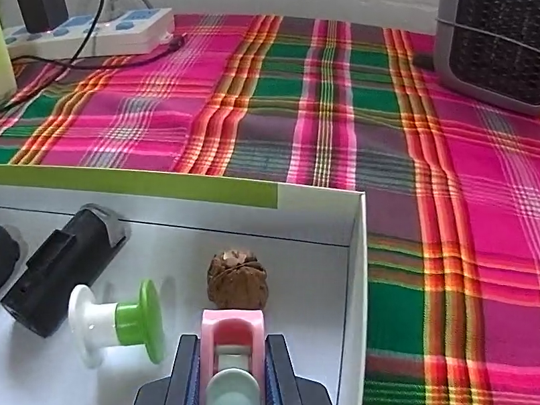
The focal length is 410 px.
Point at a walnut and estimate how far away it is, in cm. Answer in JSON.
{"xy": [235, 274], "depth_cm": 15.2}
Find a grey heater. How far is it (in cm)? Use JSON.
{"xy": [506, 11], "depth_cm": 21.6}
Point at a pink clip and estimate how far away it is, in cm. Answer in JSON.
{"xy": [238, 328], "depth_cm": 11.2}
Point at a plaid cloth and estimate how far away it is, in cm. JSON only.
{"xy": [529, 328], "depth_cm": 15.3}
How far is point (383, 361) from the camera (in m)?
0.154
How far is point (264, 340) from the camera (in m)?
0.109
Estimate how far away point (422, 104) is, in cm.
28.0
